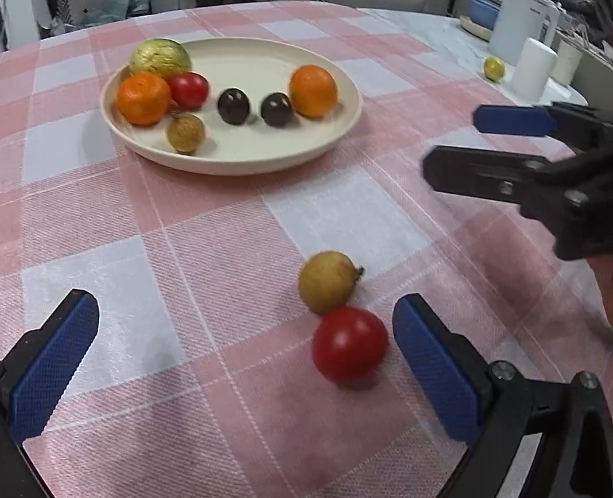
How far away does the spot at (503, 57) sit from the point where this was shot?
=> 92.2 cm
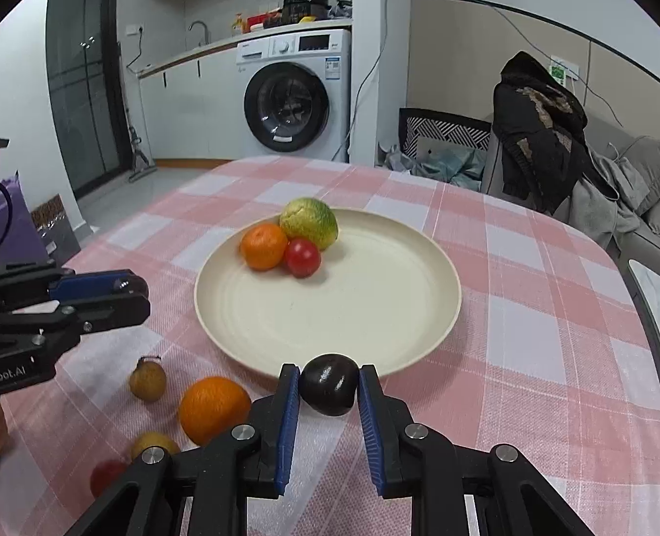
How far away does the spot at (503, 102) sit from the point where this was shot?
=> 76.4 cm
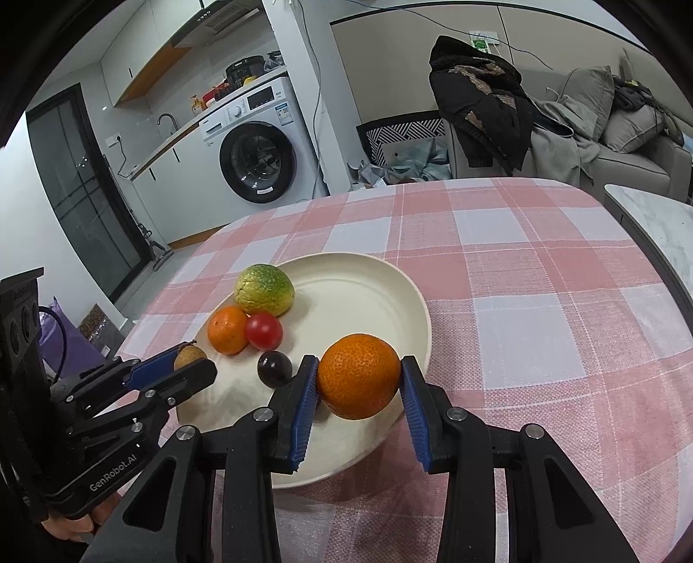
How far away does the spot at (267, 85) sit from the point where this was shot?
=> 92.6 cm
